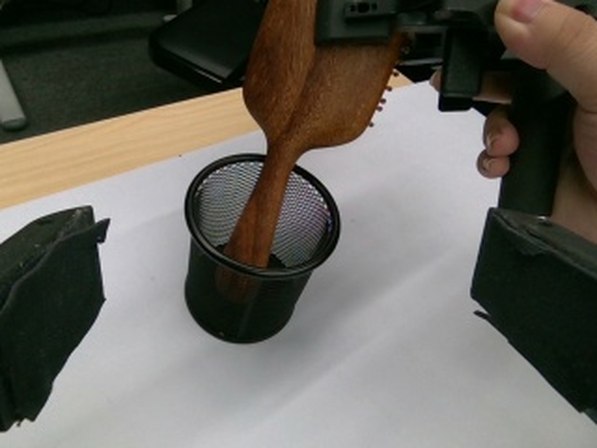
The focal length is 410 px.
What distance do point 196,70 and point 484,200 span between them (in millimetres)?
668

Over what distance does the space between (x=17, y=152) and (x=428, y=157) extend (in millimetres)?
422

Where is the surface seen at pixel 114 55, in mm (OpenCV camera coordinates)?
(-719, -662, 1509)

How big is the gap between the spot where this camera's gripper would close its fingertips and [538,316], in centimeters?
5.7

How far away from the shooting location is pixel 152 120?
16.69 inches

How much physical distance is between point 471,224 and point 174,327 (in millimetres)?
299

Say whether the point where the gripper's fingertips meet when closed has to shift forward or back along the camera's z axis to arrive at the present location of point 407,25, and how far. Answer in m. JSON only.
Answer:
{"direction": "forward", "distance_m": 0.076}

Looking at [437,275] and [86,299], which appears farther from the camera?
[437,275]

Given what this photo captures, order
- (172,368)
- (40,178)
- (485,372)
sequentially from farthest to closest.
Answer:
1. (40,178)
2. (485,372)
3. (172,368)

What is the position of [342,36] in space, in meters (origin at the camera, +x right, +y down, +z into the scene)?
(0.021, -0.093, 0.202)

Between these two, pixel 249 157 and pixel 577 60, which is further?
pixel 249 157

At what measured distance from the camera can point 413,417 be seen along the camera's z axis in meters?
0.277

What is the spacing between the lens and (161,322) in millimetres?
271

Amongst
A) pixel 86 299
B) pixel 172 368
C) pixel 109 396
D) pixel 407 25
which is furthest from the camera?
pixel 172 368

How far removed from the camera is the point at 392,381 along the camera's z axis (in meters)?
0.290

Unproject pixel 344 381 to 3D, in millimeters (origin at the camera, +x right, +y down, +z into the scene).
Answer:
(31, 108, 280)

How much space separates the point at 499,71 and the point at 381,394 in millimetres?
212

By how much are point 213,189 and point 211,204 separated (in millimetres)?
11

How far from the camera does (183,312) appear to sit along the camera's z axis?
0.280 metres

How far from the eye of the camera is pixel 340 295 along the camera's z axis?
0.323 meters

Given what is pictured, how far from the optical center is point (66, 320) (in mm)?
75

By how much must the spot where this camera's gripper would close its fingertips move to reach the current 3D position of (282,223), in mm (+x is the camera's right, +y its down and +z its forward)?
(-11, -7, 175)

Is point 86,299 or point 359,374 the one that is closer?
point 86,299

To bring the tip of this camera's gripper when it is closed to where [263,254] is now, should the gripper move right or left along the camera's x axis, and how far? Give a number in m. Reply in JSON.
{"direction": "left", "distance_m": 0.022}

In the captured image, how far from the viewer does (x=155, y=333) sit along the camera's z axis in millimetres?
265

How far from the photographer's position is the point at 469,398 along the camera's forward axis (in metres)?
0.298

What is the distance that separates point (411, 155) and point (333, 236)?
266 mm
